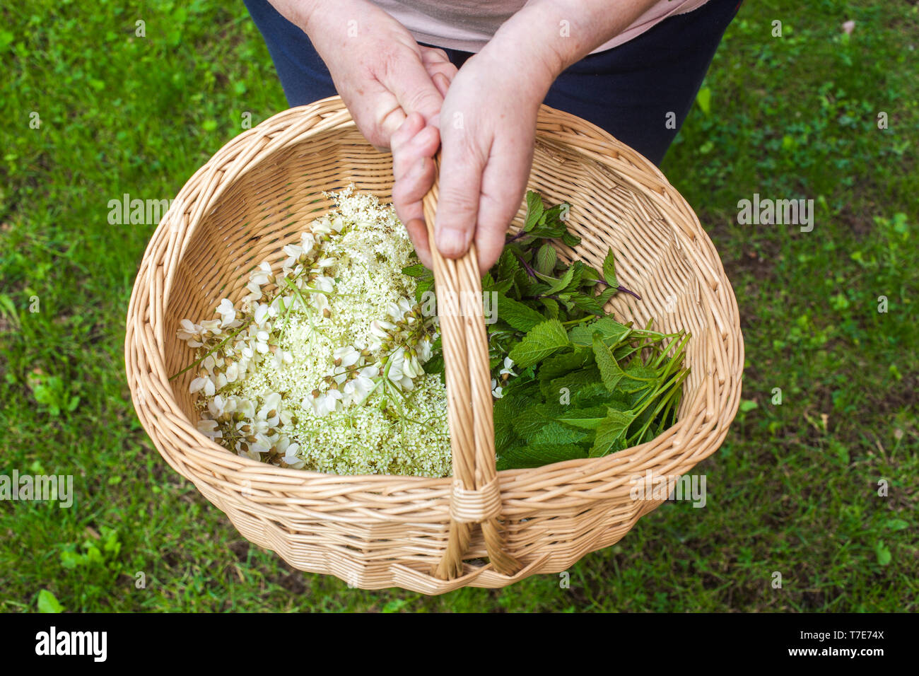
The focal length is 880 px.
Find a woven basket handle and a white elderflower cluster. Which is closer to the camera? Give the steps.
Woven basket handle: pixel (466, 406), depth ≈ 52.0 cm
White elderflower cluster: pixel (326, 356), depth ≈ 70.6 cm
Compare the depths: 52.0 < 70.6
Closer: woven basket handle
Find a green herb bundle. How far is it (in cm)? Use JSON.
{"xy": [569, 354], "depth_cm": 67.0}
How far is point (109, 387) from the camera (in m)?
0.964
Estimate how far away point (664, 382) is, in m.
0.674
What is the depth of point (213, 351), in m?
0.712
